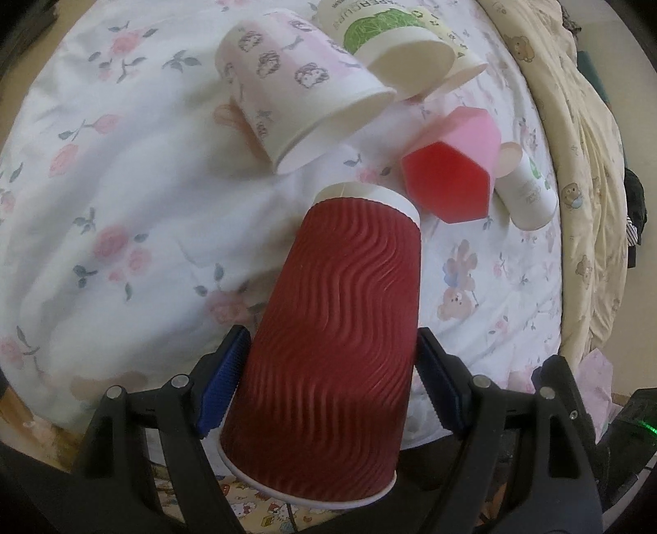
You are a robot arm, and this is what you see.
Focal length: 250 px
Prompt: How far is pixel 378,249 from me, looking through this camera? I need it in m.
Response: 0.095 m

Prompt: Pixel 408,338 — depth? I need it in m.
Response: 0.093 m

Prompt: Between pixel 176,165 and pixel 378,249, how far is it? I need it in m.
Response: 0.106 m

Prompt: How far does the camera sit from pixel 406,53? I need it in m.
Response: 0.093 m

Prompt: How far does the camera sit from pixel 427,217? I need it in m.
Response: 0.185 m

